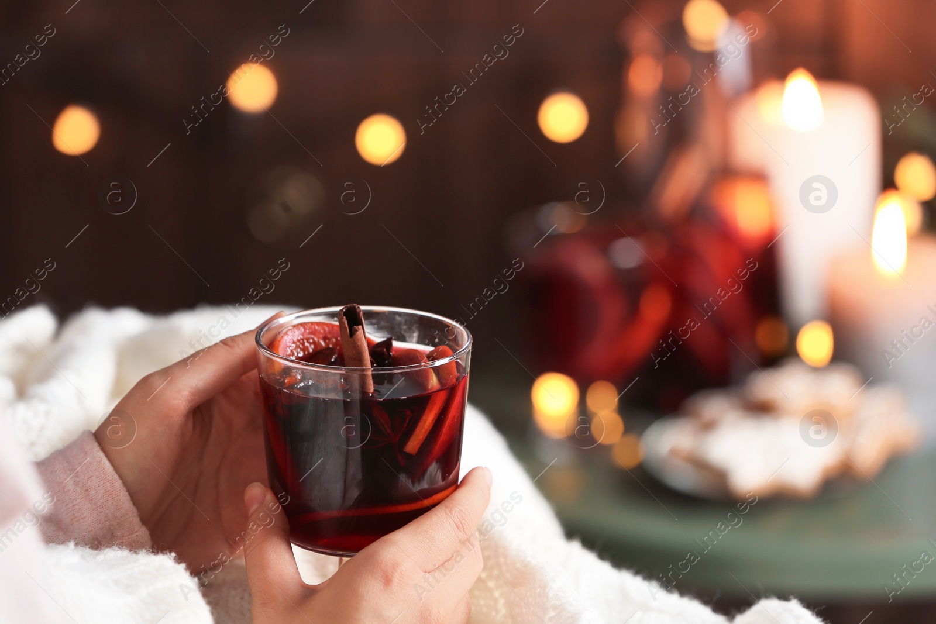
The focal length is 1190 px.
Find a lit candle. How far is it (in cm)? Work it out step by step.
Location: (812, 176)
Edges: (806, 71), (817, 316)
Size in the image = sqrt((817 - 806)^2 + (316 - 71)^2) = 245 px
Actual size ≈ 14.8 cm
Depth = focal length * actual size / size in the image = 1190 * 14.8 / 245 = 71.9 cm
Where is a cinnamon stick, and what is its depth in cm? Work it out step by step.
Location: (355, 343)
Edges: (346, 306), (368, 393)
Size in the image = sqrt((368 - 346)^2 + (393 - 306)^2) = 90 px
Actual size ≈ 3.4 cm
Depth = focal length * actual size / size in the image = 1190 * 3.4 / 90 = 45.0 cm
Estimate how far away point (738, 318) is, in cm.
72.2
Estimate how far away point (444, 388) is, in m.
0.449
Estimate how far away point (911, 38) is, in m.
0.952
